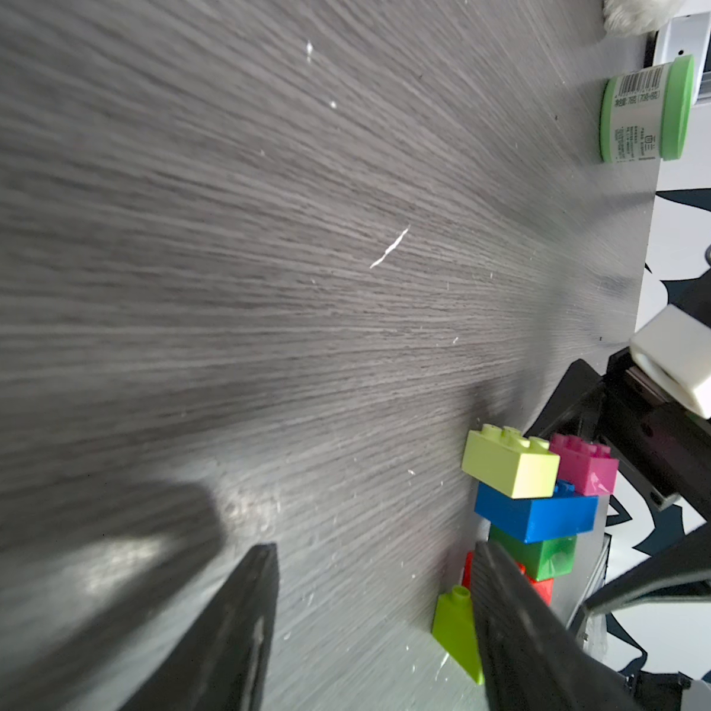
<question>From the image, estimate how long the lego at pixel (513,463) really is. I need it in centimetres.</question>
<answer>~4 cm</answer>
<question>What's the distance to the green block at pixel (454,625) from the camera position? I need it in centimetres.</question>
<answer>~19 cm</answer>
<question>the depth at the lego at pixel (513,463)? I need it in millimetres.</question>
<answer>~177 mm</answer>
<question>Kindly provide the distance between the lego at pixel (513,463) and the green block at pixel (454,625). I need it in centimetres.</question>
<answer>~9 cm</answer>
